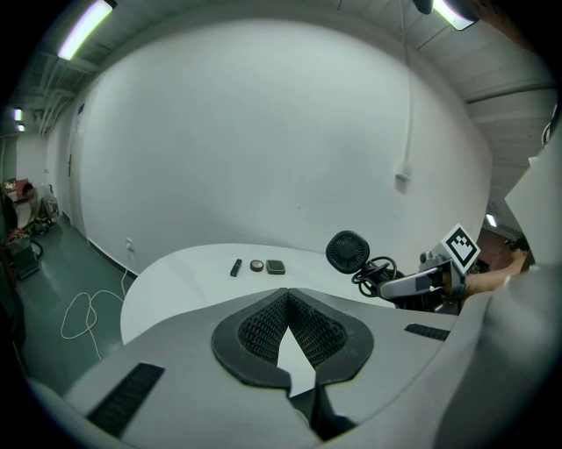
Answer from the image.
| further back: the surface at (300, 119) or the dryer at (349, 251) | the surface at (300, 119) |
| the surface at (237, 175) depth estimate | 0.589 meters |
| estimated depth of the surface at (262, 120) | 0.521 meters |
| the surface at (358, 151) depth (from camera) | 0.559 meters |
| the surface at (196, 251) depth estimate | 0.452 meters |
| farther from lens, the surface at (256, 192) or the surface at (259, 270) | the surface at (256, 192) |
